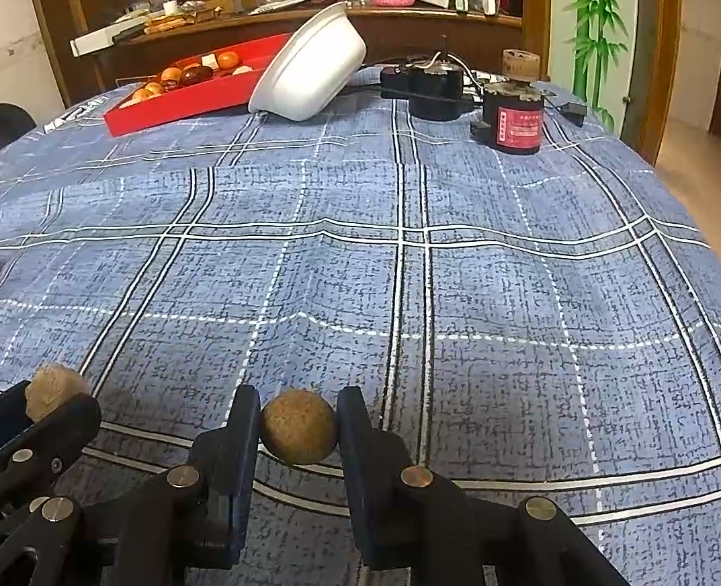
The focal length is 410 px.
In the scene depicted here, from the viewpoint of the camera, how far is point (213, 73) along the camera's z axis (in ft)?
1.757

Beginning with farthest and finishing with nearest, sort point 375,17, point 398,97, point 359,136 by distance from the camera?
point 375,17 → point 398,97 → point 359,136

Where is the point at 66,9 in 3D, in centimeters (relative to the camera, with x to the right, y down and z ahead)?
(-95.6, -100.9, 89.4)

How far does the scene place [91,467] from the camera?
0.134m

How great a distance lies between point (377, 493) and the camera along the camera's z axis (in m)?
0.075

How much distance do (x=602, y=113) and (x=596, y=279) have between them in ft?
2.426

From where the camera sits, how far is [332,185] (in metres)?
0.284

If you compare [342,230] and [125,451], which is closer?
[125,451]

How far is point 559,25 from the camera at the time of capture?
62.2cm

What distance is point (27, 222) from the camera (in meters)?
0.283

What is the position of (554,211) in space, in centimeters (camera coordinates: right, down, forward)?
(13.5, -5.6, 26.0)

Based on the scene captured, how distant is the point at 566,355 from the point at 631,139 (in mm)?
767

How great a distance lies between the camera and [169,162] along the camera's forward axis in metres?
0.340

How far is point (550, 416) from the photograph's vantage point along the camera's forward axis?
15.2cm

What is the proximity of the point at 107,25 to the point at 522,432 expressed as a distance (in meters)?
1.233

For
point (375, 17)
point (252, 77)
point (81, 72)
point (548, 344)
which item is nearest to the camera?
point (548, 344)

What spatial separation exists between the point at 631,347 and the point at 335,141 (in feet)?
0.933

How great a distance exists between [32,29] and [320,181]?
66.67 inches

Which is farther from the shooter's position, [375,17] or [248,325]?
[375,17]

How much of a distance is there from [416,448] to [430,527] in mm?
83

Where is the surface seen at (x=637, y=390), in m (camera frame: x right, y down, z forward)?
(0.129, 0.042, 0.155)

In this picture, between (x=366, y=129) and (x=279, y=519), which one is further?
(x=366, y=129)

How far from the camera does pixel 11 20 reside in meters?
0.874
